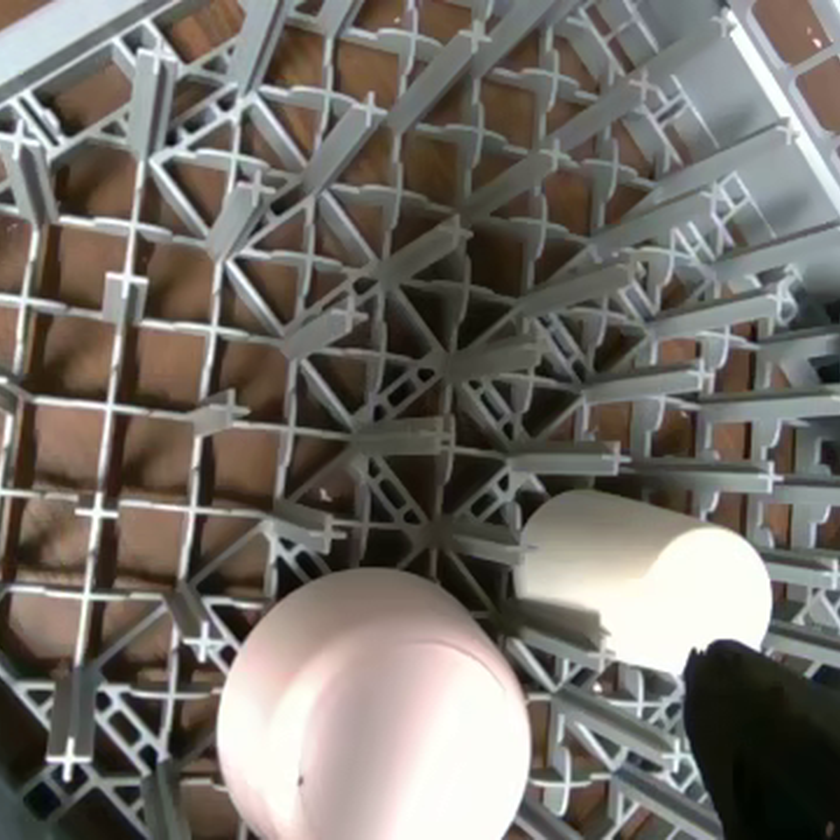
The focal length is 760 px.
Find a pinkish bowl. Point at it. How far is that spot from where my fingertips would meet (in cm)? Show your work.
Where the fingertips would meet: at (319, 690), depth ≈ 9.5 cm
Pinkish bowl: at (369, 698), depth ≈ 25.5 cm
Forward = object depth - fingertip depth = 25.5 - 9.5 = 16.0 cm
Right of the fingertips ≈ 1.5 cm
Down from the fingertips ≈ 5.9 cm
Total distance = √(forward² + right² + down²) = √(16.0² + 1.5² + 5.9²) = 17.1 cm
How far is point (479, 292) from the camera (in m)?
0.36
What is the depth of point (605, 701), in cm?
34.1
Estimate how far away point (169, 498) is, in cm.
32.9
